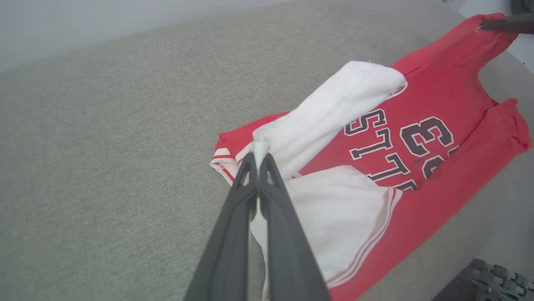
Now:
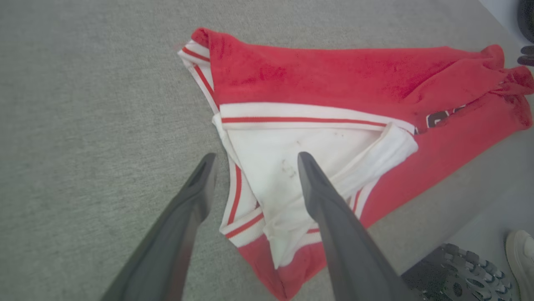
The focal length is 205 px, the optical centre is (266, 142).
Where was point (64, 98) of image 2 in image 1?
[131, 213]
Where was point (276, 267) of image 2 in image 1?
out of view
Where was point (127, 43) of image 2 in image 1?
[168, 155]
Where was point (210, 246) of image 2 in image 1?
out of view
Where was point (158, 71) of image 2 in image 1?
[196, 177]
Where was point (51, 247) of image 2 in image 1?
out of view
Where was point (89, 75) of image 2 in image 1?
[145, 189]
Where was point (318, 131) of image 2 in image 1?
[328, 208]
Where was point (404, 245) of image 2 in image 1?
[416, 291]
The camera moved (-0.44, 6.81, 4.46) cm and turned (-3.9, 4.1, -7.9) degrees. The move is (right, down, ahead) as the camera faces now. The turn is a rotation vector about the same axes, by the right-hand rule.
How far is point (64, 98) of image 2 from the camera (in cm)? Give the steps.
Match in image 1: (131, 213)
Lens distortion: too large to triangulate
Depth ~ 14.2 cm
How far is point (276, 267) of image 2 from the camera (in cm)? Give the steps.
Match in image 1: out of view, so can't triangulate
Depth ~ 12.9 cm
